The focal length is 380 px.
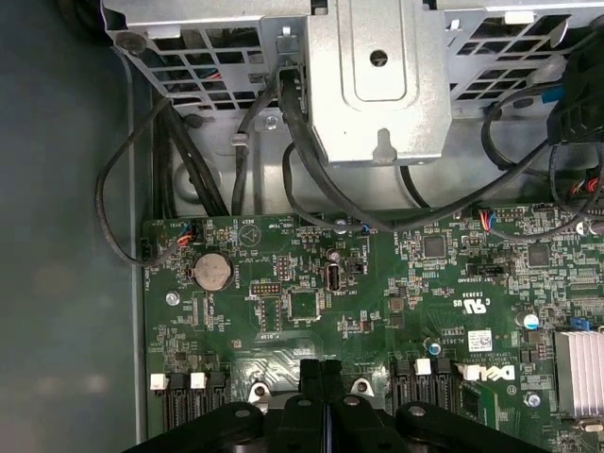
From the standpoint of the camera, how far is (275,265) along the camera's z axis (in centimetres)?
20.8

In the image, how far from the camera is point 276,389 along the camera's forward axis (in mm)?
204

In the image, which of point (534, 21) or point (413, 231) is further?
point (413, 231)

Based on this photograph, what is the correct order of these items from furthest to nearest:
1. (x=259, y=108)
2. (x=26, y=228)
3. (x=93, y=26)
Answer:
(x=259, y=108)
(x=93, y=26)
(x=26, y=228)

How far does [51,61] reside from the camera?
0.141 metres

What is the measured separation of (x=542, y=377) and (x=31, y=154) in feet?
0.857

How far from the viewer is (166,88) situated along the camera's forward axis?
0.185 metres

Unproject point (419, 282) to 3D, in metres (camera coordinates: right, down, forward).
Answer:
(0.066, 0.029, 0.207)

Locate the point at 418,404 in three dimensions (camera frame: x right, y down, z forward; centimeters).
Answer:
(3.6, 5.2, 11.1)

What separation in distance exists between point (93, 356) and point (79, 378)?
0.039ft

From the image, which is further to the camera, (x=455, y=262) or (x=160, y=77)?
(x=455, y=262)

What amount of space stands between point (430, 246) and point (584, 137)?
8.5 centimetres

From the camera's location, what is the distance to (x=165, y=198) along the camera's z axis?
0.726ft

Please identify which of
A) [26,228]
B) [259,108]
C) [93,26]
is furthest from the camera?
[259,108]

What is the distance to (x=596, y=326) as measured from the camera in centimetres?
20.4

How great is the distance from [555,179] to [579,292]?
0.065 m

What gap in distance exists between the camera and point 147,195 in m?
0.217

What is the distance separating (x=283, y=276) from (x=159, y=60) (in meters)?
0.121

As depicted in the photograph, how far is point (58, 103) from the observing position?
14.4 centimetres

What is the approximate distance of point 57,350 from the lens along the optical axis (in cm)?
13.8

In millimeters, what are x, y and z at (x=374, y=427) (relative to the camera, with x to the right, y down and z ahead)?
(19, 50, 94)

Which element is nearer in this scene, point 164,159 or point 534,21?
point 534,21

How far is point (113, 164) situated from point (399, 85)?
13.3 centimetres
